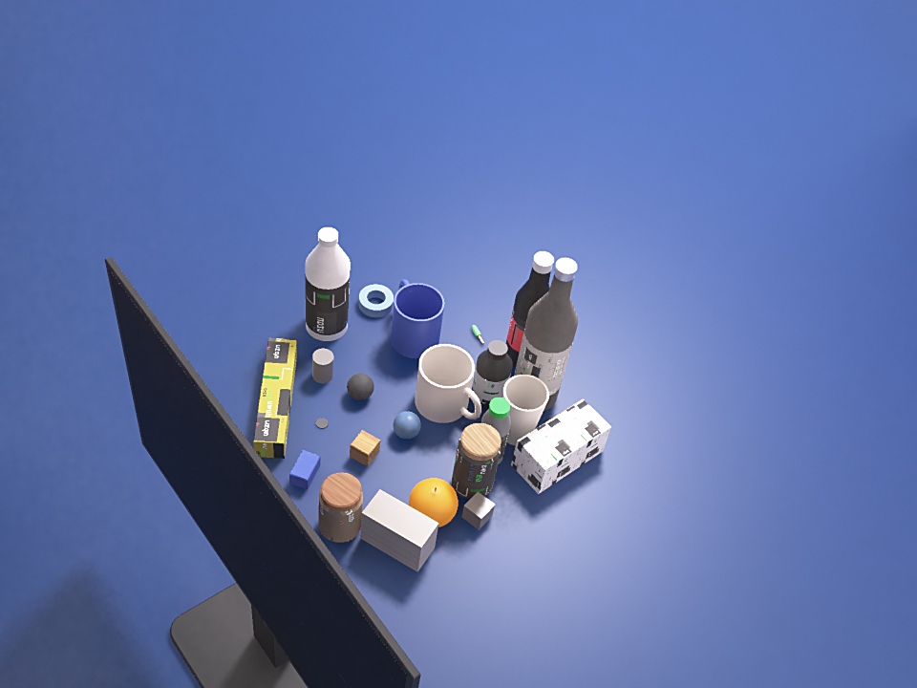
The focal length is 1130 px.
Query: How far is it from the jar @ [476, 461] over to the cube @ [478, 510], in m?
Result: 0.08 meters
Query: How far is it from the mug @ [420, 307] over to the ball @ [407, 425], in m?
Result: 0.24 meters
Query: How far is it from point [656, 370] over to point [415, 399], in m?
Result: 0.41 meters
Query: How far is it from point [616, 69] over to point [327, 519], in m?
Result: 1.28 meters
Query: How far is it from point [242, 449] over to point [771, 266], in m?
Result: 1.26 meters
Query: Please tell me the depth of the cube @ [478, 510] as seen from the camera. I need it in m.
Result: 1.65 meters
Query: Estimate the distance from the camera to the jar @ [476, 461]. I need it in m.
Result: 1.61 meters
